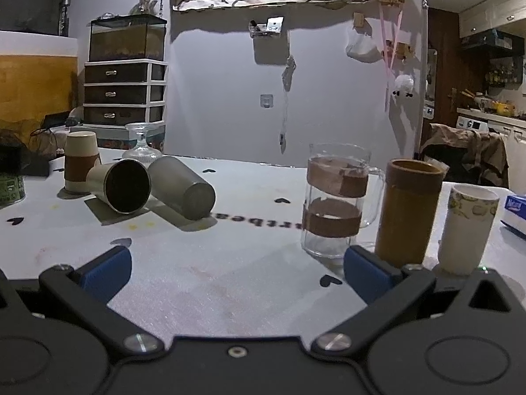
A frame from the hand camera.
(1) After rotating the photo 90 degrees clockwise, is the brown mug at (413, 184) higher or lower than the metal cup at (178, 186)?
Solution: lower
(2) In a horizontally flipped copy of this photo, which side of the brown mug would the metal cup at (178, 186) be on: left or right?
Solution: right
